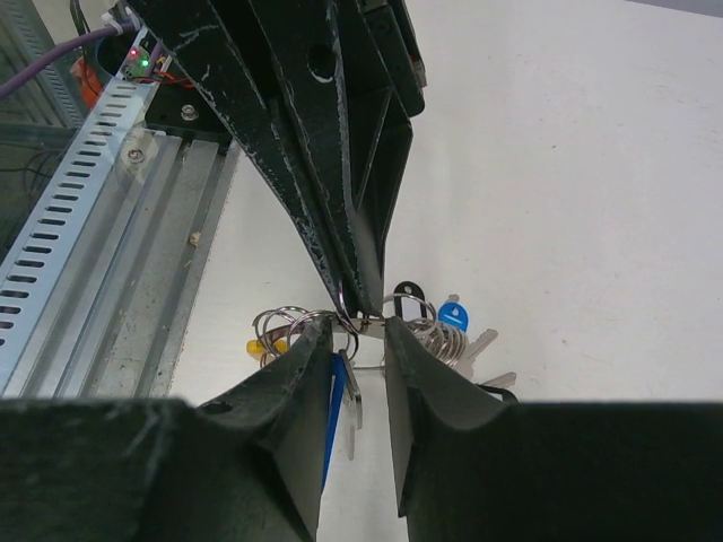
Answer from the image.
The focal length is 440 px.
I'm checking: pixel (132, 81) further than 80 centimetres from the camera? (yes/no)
no
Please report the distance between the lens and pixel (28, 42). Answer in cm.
Looks like 76.3 centimetres.
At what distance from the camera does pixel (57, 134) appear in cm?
Maybe 86.3 centimetres.
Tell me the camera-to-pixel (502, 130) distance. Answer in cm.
Depth: 40.5 centimetres.
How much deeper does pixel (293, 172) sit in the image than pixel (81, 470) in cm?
10.2 centimetres farther.
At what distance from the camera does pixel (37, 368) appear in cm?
It's roughly 25.7 centimetres from the lens.
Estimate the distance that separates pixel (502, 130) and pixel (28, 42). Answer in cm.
84.3 centimetres or so.
